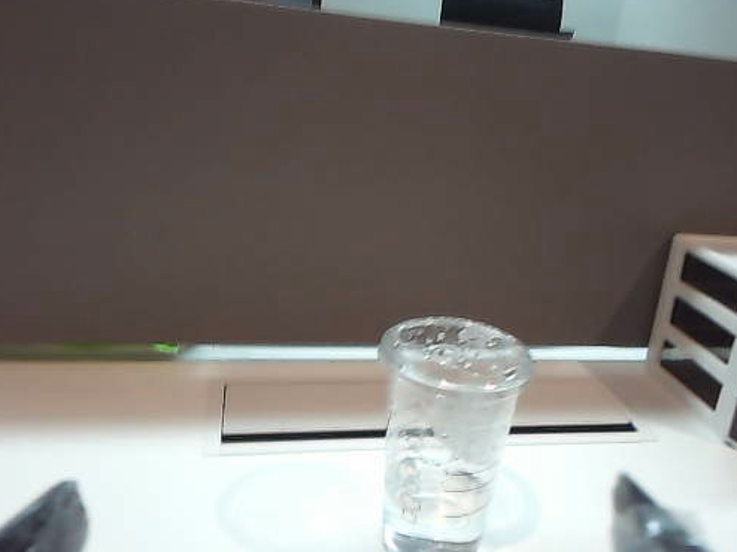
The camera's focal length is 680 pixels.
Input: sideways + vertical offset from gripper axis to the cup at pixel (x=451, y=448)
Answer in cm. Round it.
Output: To center the cup at pixel (x=451, y=448) on the tool axis, the gripper moves 3 centimetres to the right and 23 centimetres down.
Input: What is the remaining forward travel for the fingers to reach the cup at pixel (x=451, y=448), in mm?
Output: Still 225 millimetres.
